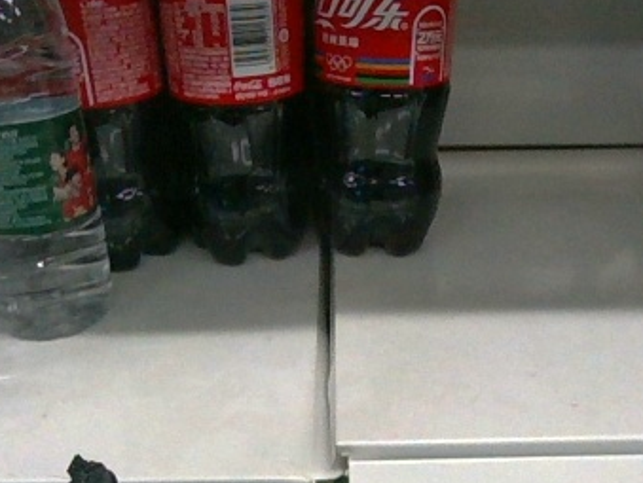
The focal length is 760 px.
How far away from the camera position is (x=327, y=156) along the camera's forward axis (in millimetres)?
446

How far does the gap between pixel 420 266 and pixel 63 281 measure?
199 mm

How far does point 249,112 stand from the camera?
421 mm

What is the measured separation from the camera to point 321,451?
0.32 m

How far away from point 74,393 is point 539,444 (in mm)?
213

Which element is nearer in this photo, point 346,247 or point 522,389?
point 522,389

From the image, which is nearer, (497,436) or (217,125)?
(497,436)

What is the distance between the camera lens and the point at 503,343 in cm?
36.8

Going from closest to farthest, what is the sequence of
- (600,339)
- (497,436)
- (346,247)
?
(497,436)
(600,339)
(346,247)

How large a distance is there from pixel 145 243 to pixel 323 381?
0.16 metres

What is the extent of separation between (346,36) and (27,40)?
0.15m

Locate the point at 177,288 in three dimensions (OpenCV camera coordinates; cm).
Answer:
(-8.4, 2.9, 44.2)

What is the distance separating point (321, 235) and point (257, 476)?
22.4cm

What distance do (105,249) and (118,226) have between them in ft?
0.12

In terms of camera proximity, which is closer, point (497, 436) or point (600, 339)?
point (497, 436)

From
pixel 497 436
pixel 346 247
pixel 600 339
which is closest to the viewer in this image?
pixel 497 436

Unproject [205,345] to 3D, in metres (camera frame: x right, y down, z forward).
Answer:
(-0.060, 0.055, 0.391)

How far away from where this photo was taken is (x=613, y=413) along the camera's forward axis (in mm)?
316

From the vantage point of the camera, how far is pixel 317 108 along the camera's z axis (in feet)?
1.44

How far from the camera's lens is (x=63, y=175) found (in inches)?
14.48

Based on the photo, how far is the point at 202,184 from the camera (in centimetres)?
44.9

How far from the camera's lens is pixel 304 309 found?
42.1 cm

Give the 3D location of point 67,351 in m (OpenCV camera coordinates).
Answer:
(-0.130, 0.057, 0.386)
